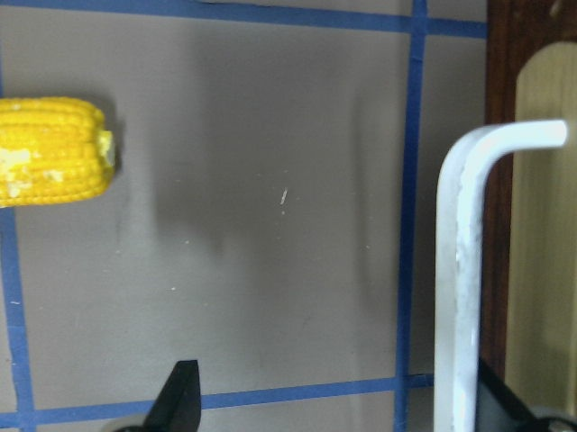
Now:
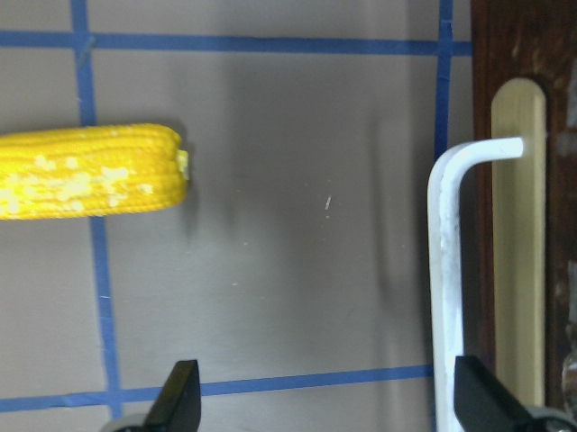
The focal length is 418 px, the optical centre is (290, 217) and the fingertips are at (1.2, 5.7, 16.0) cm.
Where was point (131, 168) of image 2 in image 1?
[34, 150]
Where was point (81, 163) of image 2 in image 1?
out of view
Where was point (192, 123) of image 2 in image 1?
[123, 99]
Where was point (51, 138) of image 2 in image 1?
out of view
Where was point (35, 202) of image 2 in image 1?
out of view
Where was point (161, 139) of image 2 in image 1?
[76, 116]
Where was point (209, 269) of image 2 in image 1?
[142, 271]
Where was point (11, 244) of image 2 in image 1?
out of view
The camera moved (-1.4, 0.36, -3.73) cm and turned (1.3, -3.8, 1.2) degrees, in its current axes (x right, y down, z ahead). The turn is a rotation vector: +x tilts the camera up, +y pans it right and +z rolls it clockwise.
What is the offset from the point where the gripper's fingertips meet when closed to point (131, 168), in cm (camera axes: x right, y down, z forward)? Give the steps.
In image 1: (34, 150)
Lens distortion: small
Corrected for the turn = (34, 150) rotated by (-1.3, 3.8, -1.2) degrees = (70, 167)
Parallax in x = 70 − 131 = -61 px
Pixels from centre = 70 − 290 = -220 px
Depth = (focal length × move right − pixels from centre × move ahead) / parallax = (418 × (-1.4) − (-220) × (-3.73)) / (-61) = (-585.2 − 820.6) / (-61) = -1405.8 / (-61) = 23.0 cm
Right of the camera = (x − centre x) × depth / focal length = (131 − 290) × 23.0 / 418 = -8.7 cm
Down from the camera = (y − centre y) × depth / focal length = (168 − 217) × 23.0 / 418 = -2.7 cm
Offset = (right, down, depth) − fingertips = (-8.7, -2.7, 23.0) − (1.2, 5.7, 16.0) = (-9.9, -8.4, 7.0) cm
If I closed now, would that point be between the fingertips? no
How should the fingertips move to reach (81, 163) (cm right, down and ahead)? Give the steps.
In image 1: out of view, so can't triangulate
Estimated depth ≈ 22.8 cm
Right of the camera = (x − centre x) × depth / focal length = (81 − 290) × 22.8 / 418 = -11.4 cm
Down from the camera = (y − centre y) × depth / focal length = (163 − 217) × 22.8 / 418 = -2.9 cm
Offset = (right, down, depth) − fingertips = (-11.4, -2.9, 22.8) − (1.2, 5.7, 16.0) = (-12.6, -8.6, 6.8) cm
If I closed now, would that point be between the fingertips? no
